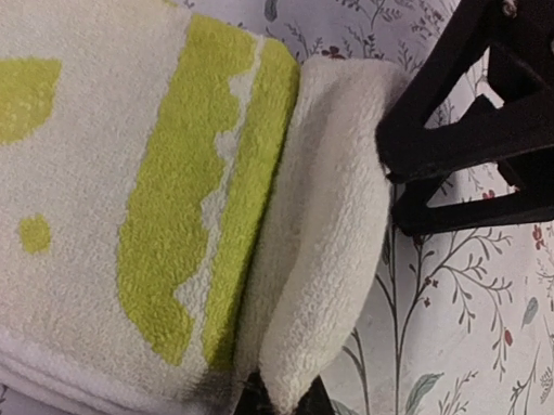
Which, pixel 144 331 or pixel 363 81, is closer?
pixel 144 331

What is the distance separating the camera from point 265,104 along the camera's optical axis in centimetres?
11.4

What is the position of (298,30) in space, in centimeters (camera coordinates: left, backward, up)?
(-1.0, -16.2, 8.4)

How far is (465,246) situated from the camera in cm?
17.0

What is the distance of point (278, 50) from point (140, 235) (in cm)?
7.8

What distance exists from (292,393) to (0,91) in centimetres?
11.0

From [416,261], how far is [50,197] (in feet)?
0.455

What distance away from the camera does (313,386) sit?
0.082 metres

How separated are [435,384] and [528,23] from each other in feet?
0.463

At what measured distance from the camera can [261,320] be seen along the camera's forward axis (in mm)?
94

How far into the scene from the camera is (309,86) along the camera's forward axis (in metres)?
0.121

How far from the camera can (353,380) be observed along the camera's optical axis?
121 mm

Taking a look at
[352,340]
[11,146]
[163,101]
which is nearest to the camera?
[11,146]

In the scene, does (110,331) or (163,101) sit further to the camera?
(163,101)

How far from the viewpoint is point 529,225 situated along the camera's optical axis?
0.687 ft

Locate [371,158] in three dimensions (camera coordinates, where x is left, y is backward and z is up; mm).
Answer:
(-26, -100, 14)

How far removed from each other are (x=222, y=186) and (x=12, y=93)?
0.068 meters

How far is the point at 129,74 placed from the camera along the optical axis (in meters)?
0.101

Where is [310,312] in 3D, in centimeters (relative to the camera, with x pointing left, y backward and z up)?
(-0.8, -8.4, -2.5)

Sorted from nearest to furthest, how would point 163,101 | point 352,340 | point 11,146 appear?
point 11,146
point 163,101
point 352,340

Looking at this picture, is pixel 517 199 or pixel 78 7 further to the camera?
pixel 517 199

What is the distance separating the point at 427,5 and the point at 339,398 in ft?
0.882

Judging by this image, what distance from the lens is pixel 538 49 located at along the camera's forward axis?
3.20 inches
